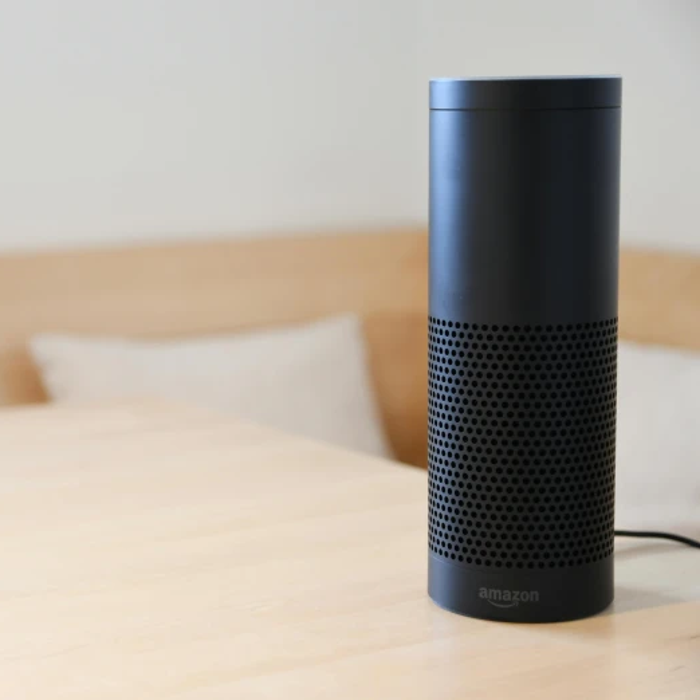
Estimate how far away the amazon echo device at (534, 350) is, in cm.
66.7
